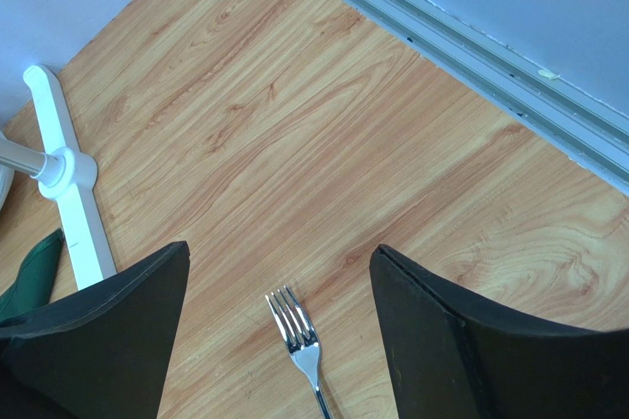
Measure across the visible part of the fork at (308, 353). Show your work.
True span ≈ 2.0 cm
Edge pixels: (293, 360), (320, 349)
Apparent span = √((320 − 293)² + (360 − 349)²) = 29 px
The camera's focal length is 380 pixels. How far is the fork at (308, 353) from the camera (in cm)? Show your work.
Distance = focal length × true span / apparent span = 380 × 2.0 / 29 = 26.2 cm
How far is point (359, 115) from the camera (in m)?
0.302
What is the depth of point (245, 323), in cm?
28.1
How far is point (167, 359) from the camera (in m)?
0.125
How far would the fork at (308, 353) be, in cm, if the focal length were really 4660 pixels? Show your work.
Distance = focal length × true span / apparent span = 4660 × 2.0 / 29 = 321.4 cm
